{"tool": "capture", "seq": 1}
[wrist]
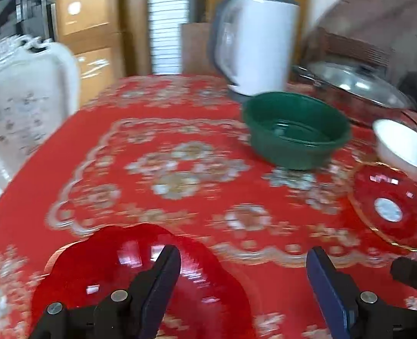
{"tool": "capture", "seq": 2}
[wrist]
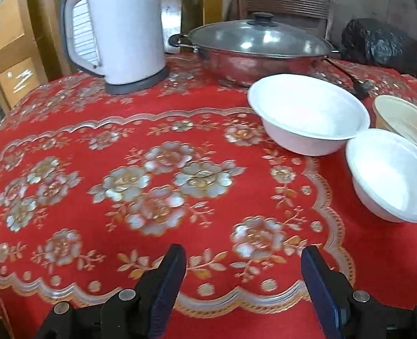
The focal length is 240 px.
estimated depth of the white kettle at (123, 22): 326mm
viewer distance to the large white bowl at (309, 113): 307mm
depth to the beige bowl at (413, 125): 290mm
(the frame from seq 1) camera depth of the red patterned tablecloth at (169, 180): 318mm
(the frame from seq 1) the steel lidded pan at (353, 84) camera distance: 511mm
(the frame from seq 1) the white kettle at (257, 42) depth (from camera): 411mm
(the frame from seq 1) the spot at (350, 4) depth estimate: 756mm
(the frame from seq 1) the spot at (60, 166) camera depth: 357mm
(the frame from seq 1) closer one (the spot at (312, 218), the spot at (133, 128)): The spot at (312, 218)
